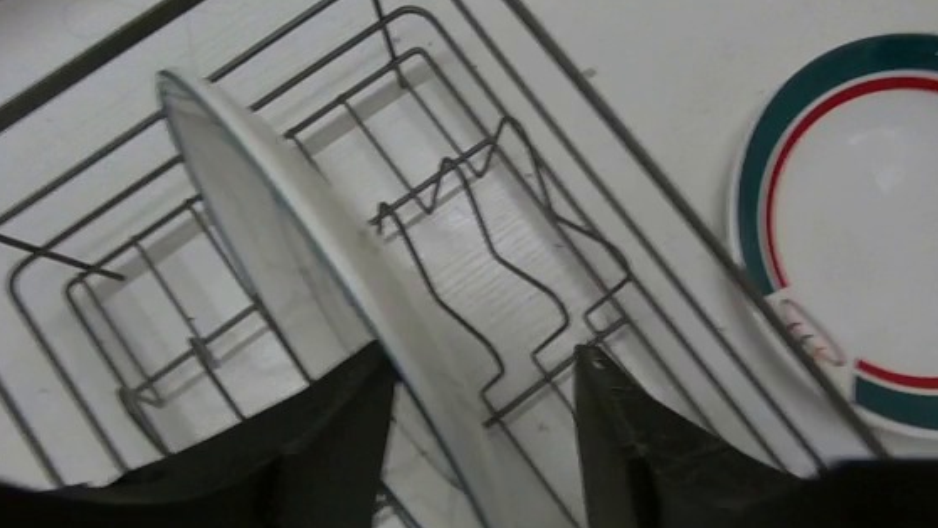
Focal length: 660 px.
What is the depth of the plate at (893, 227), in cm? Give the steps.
Real span ≈ 19.5 cm
Edge pixels: (891, 36), (891, 427)
Apparent span = 427 − 36 = 391 px
Distance from the camera = focal length × real span / apparent span = 660 × 19.5 / 391 = 32.9 cm
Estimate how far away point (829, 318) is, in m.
0.327
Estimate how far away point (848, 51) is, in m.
0.330
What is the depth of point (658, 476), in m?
0.074
